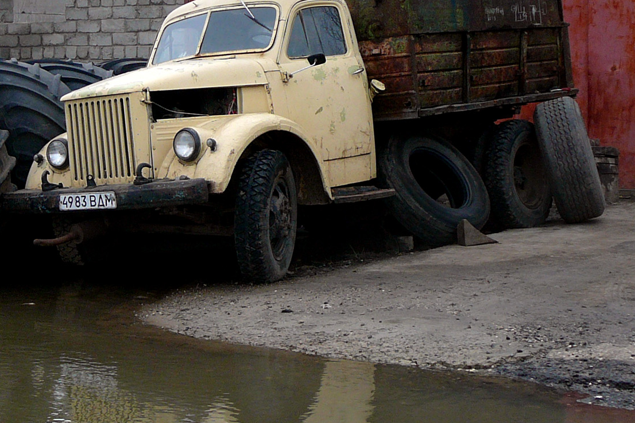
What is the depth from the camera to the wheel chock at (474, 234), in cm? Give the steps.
Edge pixels: (462, 219), (495, 243)
Real size across the view ≈ 31.9 cm
Size in pixels = √((495 − 462)² + (243 − 219)²) = 41 px
Focal length ≈ 1100 px
Depth = focal length × real size ÷ size in pixels = 1100 × 31.9 ÷ 41 = 855.9 cm
